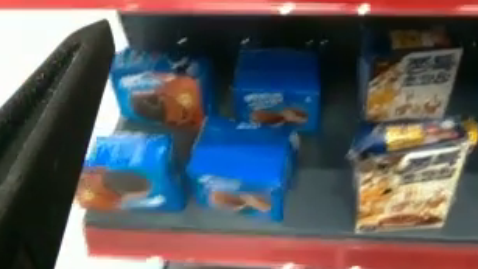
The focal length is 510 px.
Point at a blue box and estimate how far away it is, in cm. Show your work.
Position in the image: (165, 92)
Opposite edges: (157, 121), (166, 56)
Size in pixels = sqrt((166 - 157)^2 + (121 - 56)^2) = 66 px
Actual size: about 9.3 cm
Distance from the camera = focal length * actual size / size in pixels = 510 * 9.3 / 66 = 71.9 cm
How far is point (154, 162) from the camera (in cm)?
57.1
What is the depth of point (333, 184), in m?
0.638
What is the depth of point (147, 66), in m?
0.678
